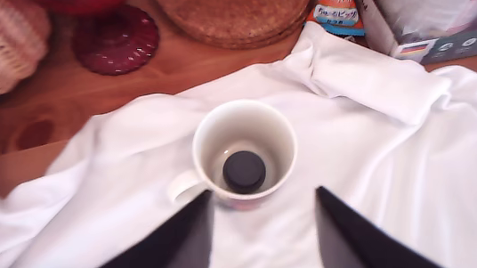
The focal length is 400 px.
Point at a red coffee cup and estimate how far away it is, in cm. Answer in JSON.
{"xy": [244, 151], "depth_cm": 36.6}
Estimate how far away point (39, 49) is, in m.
0.399
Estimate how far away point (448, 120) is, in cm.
40.1
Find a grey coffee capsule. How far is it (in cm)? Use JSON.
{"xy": [244, 170], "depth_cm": 35.2}
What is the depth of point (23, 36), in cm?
37.5
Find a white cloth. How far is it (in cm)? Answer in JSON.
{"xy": [386, 162], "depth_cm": 39.2}
